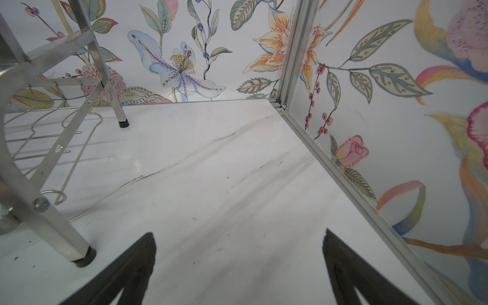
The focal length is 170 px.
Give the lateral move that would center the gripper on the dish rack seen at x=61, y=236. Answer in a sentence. The lateral move that lines the hand up with the dish rack seen at x=61, y=236 is 140 millimeters left.
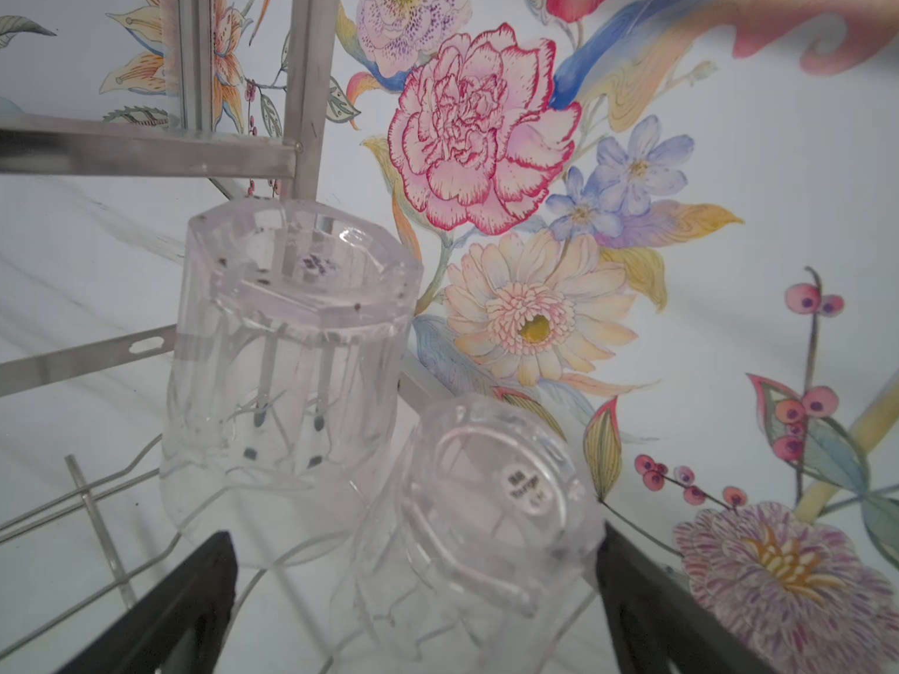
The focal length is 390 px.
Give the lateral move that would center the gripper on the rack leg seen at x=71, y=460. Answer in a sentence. The lateral move that lines the hand up with the rack leg seen at x=71, y=460 is 163 millimeters left.
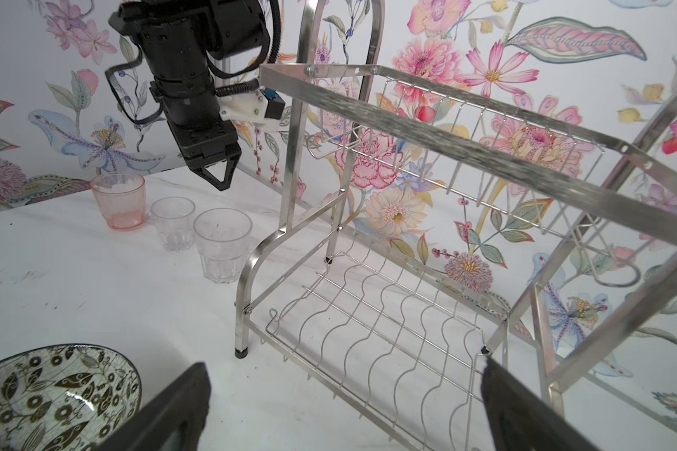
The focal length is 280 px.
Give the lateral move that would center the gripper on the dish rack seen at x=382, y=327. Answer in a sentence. The lateral move that lines the hand up with the dish rack seen at x=382, y=327 is 69 millimeters right.
